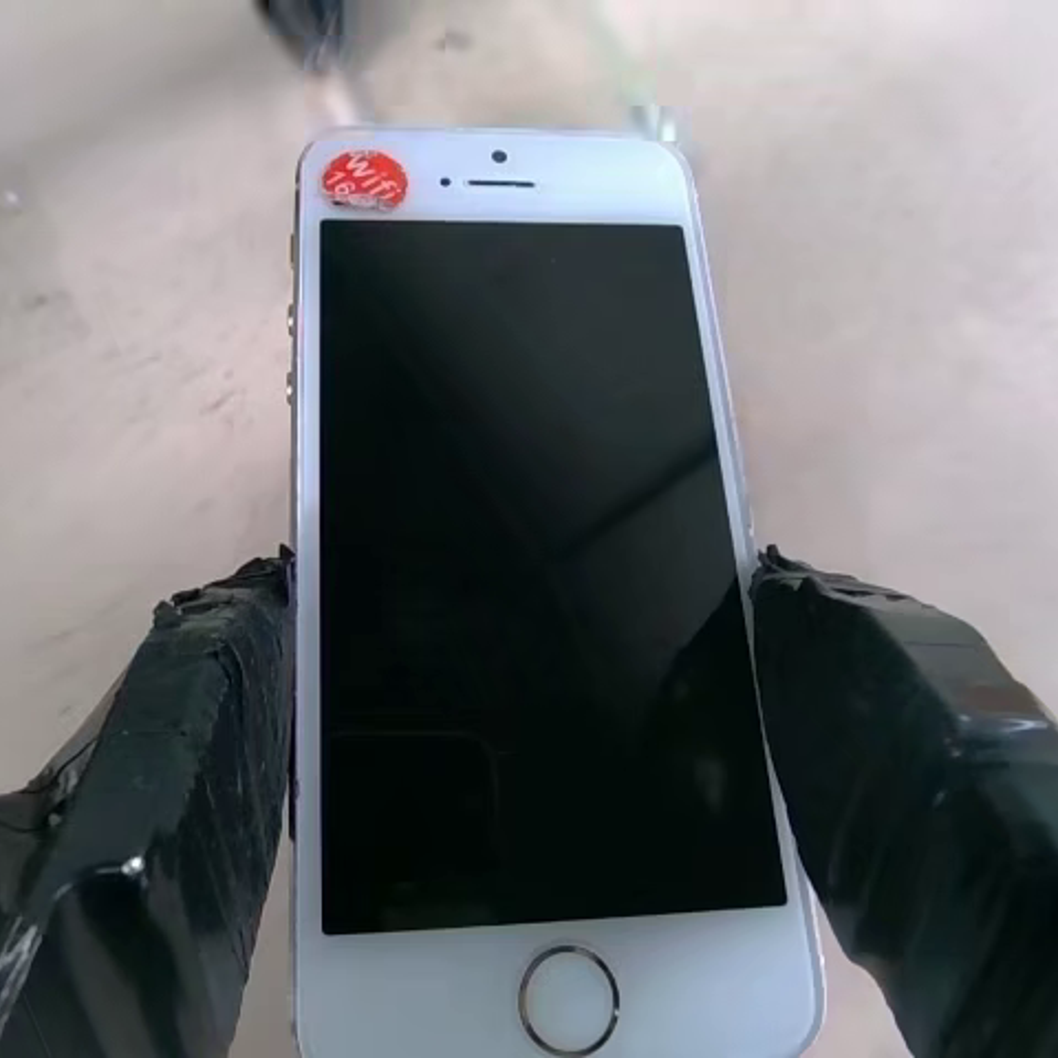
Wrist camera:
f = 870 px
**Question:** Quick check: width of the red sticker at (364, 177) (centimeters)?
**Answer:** 1.1cm

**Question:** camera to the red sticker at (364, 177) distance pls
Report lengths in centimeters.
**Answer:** 11.4cm

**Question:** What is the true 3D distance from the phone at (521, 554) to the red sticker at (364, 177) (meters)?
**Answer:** 0.055m

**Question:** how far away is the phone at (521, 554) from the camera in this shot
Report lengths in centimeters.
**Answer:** 9.8cm

